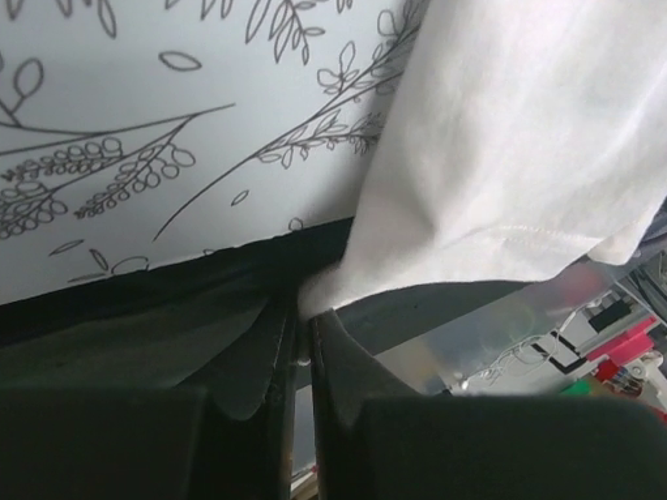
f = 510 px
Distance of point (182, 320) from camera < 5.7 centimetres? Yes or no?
No.

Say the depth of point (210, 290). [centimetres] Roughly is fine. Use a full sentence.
Relative to the camera, point (210, 290) sits at a depth of 12 centimetres.

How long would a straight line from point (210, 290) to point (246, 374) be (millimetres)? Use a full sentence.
The vector from point (210, 290) to point (246, 374) has a length of 43 millimetres.

